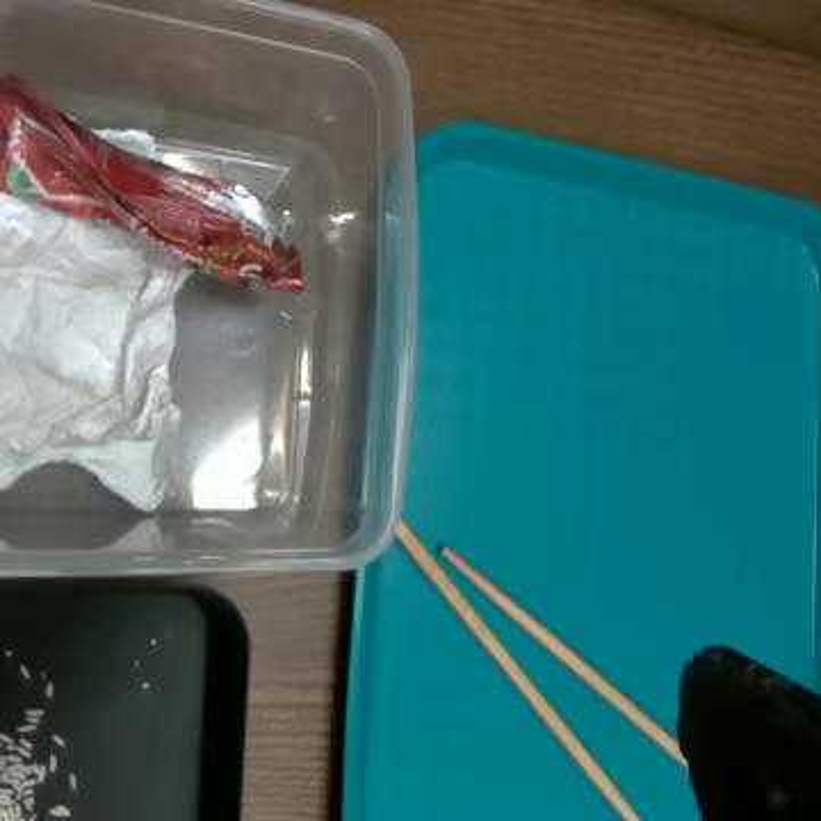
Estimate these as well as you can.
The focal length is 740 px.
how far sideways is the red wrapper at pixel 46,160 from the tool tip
Lining my fingers up with the red wrapper at pixel 46,160 takes a sideways move of 109 mm left.

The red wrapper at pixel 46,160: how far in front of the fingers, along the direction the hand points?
The axial distance from the jaws to the red wrapper at pixel 46,160 is 225 mm.

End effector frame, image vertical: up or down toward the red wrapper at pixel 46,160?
In image space, the end effector points at the red wrapper at pixel 46,160 after moving up.

